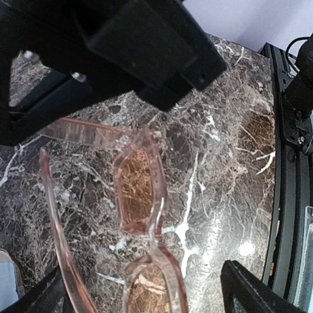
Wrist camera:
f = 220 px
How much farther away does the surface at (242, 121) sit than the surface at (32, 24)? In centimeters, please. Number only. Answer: 27.3
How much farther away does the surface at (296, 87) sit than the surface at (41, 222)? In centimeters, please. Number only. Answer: 10.4
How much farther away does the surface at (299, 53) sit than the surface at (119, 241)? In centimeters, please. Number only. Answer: 5.4
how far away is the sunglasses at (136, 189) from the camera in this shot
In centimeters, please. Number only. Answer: 24.5
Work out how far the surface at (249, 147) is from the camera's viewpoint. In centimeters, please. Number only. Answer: 29.9
